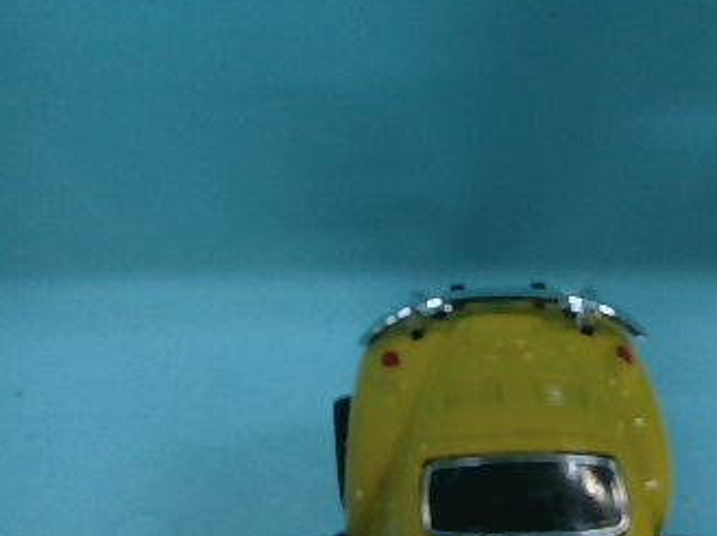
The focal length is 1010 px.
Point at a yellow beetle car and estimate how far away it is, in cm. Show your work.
Pixel: (502, 456)
Edges: (347, 520), (661, 520)
Apparent size = 661 - 347 = 314 px
True size ≈ 4.4 cm
Distance from the camera = focal length * true size / apparent size = 1010 * 4.4 / 314 = 14.2 cm
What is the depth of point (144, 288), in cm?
19.1
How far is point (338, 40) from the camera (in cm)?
18.6
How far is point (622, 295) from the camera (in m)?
0.188
